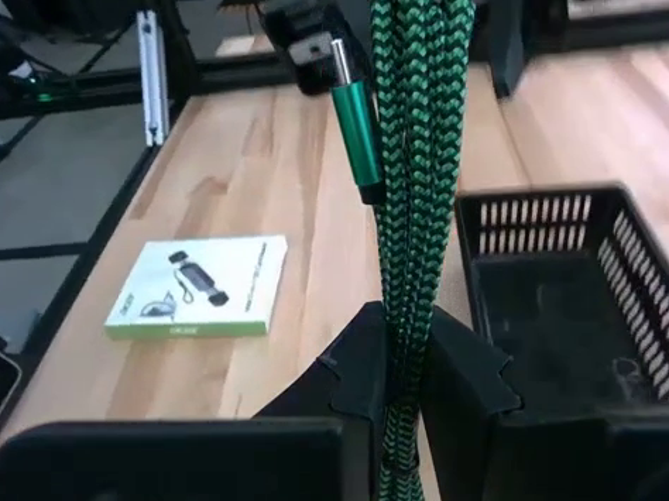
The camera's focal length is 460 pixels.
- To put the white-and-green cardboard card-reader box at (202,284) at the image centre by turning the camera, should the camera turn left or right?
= left
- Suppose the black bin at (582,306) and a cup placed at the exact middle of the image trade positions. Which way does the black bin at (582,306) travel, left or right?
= left
